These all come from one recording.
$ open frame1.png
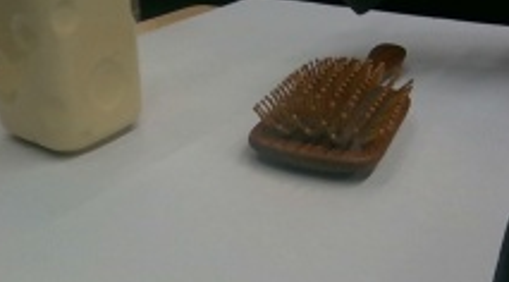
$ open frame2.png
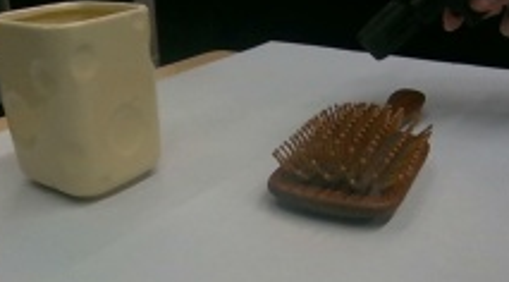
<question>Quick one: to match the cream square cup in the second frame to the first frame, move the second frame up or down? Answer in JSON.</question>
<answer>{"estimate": "up"}</answer>
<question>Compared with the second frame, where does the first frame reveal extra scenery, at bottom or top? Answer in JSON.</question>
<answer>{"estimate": "bottom"}</answer>
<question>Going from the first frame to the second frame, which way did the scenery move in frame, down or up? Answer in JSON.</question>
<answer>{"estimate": "down"}</answer>
